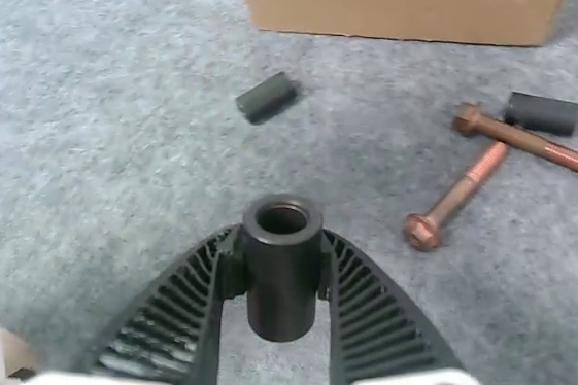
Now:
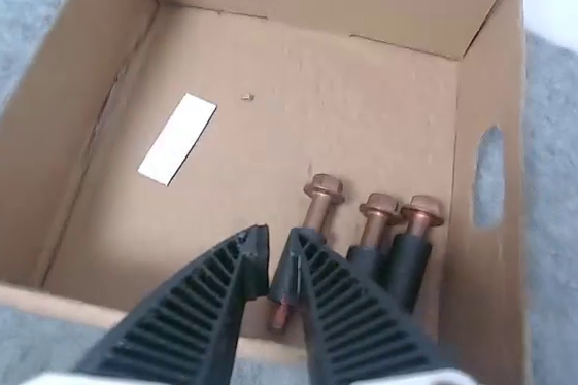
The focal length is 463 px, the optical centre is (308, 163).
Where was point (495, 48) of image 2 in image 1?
out of view
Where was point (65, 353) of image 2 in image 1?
[281, 50]
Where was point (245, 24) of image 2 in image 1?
out of view
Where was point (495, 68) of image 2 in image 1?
out of view
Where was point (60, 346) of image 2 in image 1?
[277, 47]
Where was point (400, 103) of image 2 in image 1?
out of view
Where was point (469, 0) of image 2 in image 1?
out of view
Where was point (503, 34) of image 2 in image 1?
out of view
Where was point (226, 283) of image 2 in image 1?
on the gripper
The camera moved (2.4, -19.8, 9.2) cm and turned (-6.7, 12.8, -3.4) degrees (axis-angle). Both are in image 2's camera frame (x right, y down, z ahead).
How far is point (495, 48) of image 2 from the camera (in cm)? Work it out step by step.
Match in image 1: out of view, so can't triangulate
Estimated depth ≈ 22.9 cm
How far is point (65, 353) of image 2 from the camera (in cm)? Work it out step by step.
Match in image 1: (281, 50)
Lens distortion: small
With the camera's turn undone = (281, 50) rotated by (6.7, -12.8, 3.4) degrees = (180, -20)
Disparity in y = -20 − 353 = -373 px
Pixels from centre = -20 − 163 = -183 px
Depth = (focal length × move down − pixels from centre × move ahead) ÷ disparity = (463 × (-19.8) − (-183) × 9.2) ÷ (-373) = (-9167.4 − (-1683.6)) ÷ (-373) = -7483.8 ÷ (-373) = 20.1 cm
